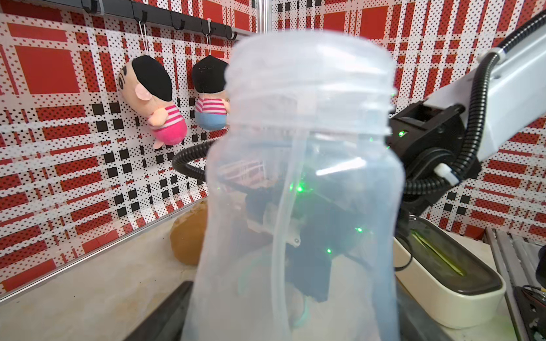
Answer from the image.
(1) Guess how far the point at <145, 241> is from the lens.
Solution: 0.526 m
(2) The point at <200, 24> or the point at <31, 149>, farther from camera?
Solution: The point at <200, 24>
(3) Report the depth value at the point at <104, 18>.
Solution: 0.453 m
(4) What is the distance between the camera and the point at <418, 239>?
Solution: 0.423 m
